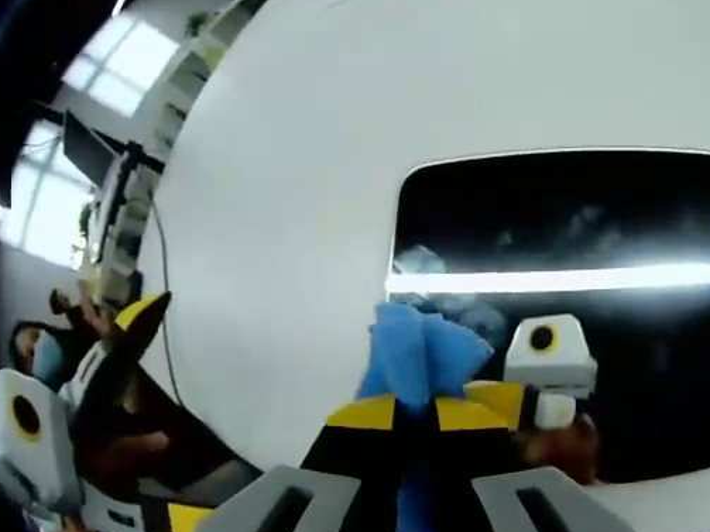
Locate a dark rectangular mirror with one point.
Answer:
(596,299)

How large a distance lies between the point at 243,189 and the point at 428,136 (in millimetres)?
201

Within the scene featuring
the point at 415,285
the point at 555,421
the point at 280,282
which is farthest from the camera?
the point at 280,282

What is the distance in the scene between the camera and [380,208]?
7.10 inches

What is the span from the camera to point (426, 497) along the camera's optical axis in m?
0.087

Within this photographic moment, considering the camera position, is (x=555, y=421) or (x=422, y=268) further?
(x=422, y=268)

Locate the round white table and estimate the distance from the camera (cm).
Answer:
(299, 130), 25.9 cm

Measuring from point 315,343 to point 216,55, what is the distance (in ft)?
13.778

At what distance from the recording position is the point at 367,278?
0.173 m

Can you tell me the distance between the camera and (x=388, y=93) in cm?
20.5

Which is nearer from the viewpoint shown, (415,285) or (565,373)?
(565,373)

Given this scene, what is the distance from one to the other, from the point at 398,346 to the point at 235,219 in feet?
0.773

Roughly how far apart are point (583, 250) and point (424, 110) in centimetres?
13.8

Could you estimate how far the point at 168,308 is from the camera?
13.86 inches

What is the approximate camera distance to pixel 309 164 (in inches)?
9.21

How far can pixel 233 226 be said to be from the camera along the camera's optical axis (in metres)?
0.282

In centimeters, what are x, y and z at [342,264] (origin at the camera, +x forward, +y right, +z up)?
(18.7, -0.8, 0.1)

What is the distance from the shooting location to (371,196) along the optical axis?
18.7 cm

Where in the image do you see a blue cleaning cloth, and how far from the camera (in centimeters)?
(419, 349), 11.0 centimeters

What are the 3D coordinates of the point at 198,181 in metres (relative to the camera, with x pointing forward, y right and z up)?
(0.392, -0.240, 0.123)
